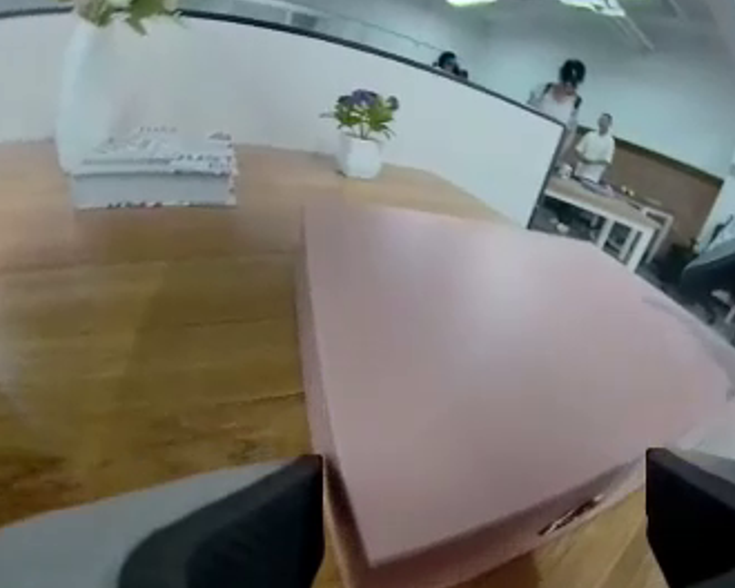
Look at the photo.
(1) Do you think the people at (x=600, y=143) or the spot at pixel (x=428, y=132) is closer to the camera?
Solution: The spot at pixel (x=428, y=132).
